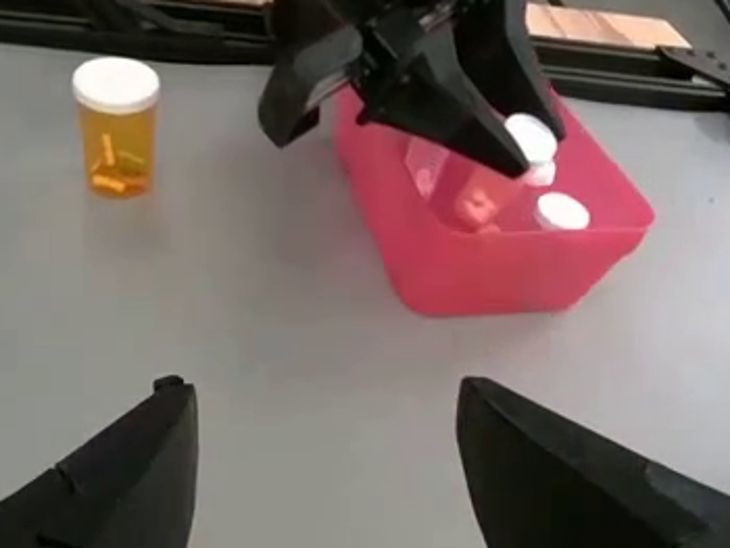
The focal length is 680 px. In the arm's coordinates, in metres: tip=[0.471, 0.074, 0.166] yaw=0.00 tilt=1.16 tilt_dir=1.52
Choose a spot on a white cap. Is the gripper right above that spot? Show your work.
White cap: at (113, 82)
Spot straight below the gripper: below the picture
Offset right in the picture ≈ -0.086 m
Offset up in the picture ≈ 0.270 m
Picture right, in the arm's axes = (cos(yaw), sin(yaw)) = (cos(0.00), sin(0.00)) = (1.000, 0.000)
Picture up, in the arm's axes = (-sin(yaw), cos(yaw)) = (0.000, 1.000)
Move = offset right · picture right + offset up · picture up = -0.086 · (1.000, 0.000) + 0.270 · (0.000, 1.000) = (-0.086, 0.270) m
New position = tip + move = (0.471, 0.074) + (-0.086, 0.270) = (0.385, 0.344) m
Length of the move = √((-0.086)² + 0.270²) = 0.283 m
Lined up (within 0.02 m)? 0.283 ≥ 0.02, so no
